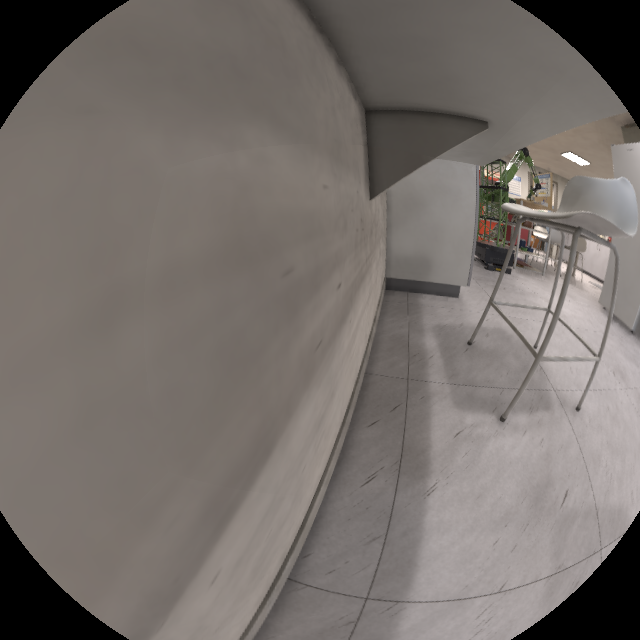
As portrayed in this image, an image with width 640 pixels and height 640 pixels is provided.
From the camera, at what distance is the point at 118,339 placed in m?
0.048

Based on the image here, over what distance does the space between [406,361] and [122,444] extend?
0.774 meters

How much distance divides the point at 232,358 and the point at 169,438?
0.050 meters

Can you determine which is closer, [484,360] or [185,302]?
[185,302]

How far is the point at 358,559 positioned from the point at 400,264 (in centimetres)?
130.7

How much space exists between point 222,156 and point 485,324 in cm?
118.9

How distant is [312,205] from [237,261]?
10.7 cm

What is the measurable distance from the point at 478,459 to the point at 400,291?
106.9 centimetres

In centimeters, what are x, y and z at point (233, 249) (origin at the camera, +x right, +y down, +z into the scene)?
(-4.0, -3.3, 9.5)

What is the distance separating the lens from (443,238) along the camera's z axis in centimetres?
106.5

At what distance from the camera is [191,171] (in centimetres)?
6.2

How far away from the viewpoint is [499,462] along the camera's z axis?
1.098 ft

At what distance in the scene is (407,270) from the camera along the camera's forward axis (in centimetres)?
122.6

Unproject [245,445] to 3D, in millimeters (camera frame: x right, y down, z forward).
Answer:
(-46, 77, 118)

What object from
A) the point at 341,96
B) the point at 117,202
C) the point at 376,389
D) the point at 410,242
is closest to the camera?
the point at 117,202

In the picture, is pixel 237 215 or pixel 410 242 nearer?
pixel 237 215

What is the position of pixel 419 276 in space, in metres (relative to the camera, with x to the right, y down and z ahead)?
(0.585, -0.256, 1.216)

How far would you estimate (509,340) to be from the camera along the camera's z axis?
2.483 ft

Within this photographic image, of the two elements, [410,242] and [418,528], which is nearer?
[418,528]

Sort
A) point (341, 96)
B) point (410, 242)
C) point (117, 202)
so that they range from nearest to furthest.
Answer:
point (117, 202), point (341, 96), point (410, 242)

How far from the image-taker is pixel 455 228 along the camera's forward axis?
101.3 cm

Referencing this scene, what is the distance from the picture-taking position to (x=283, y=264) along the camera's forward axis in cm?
14.3

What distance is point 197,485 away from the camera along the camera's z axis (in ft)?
0.252
